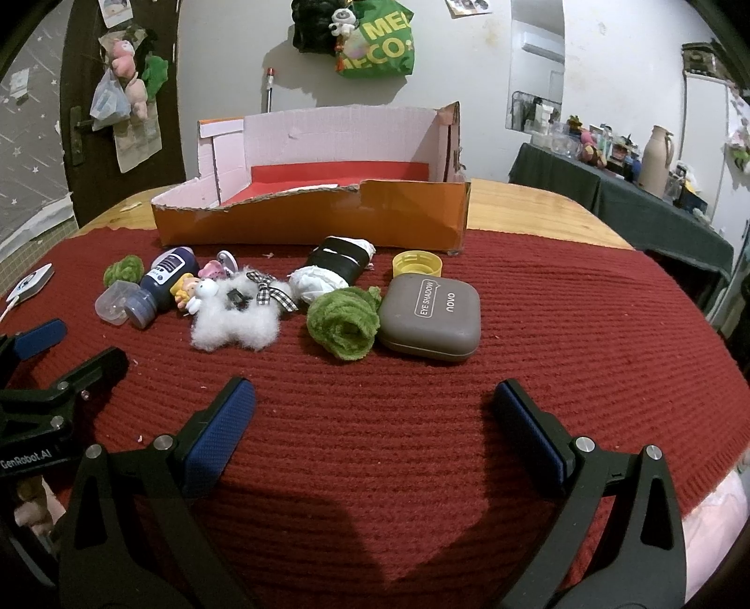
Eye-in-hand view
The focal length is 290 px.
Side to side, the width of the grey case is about 5 cm.
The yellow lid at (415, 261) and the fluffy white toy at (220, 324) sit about 13 cm from each other.
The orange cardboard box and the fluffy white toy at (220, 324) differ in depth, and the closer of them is the fluffy white toy.
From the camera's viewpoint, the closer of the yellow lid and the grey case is the grey case.
